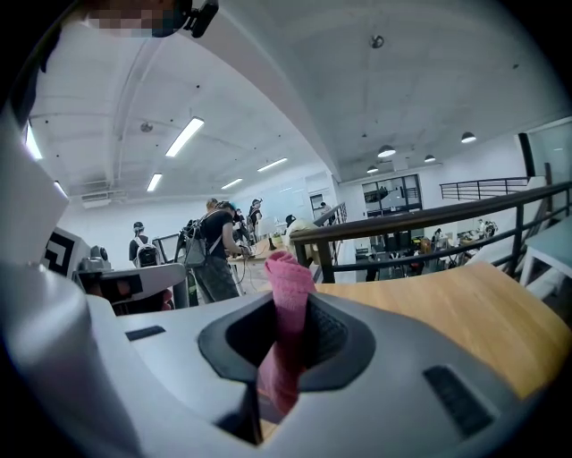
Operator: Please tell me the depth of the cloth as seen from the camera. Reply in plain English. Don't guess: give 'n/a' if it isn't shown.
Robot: Its depth is about 0.09 meters.
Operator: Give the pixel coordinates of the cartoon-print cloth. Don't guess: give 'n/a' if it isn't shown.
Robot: n/a
